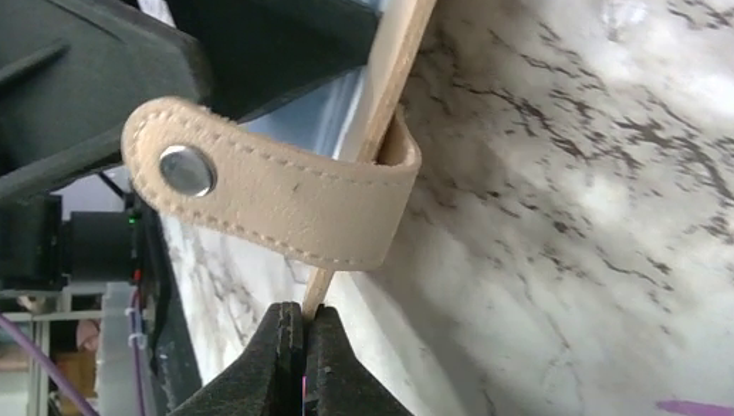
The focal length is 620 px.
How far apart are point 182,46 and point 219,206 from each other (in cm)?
3.5

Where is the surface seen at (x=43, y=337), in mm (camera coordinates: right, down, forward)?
(-1404, 559, 2558)

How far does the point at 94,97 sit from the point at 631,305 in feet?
0.364

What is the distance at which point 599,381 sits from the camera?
10.6cm

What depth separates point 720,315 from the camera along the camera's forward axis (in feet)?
0.290

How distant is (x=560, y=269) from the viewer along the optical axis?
11.5cm

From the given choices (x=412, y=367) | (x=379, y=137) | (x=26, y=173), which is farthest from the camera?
(x=412, y=367)

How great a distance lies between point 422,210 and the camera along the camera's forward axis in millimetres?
156

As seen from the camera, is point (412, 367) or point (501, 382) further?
point (412, 367)

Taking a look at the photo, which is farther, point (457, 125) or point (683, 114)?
point (457, 125)

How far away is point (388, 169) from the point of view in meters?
0.105

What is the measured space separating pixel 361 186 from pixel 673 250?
0.160 feet

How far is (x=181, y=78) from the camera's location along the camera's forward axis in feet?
0.378

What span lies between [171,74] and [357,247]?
0.159 feet

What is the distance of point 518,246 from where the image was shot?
0.409ft

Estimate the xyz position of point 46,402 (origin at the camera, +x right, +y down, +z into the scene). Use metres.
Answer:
(-1.325, 0.802, 2.421)

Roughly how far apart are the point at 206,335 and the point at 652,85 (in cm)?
30.4

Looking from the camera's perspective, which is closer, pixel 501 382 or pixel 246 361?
pixel 246 361

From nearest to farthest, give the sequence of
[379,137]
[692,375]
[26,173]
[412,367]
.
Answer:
1. [692,375]
2. [379,137]
3. [26,173]
4. [412,367]

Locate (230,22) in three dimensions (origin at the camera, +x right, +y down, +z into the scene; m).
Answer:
(-0.042, -0.057, 0.191)

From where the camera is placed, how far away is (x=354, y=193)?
10.2cm

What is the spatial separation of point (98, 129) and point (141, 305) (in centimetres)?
45.5

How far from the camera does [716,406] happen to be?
3.47 inches
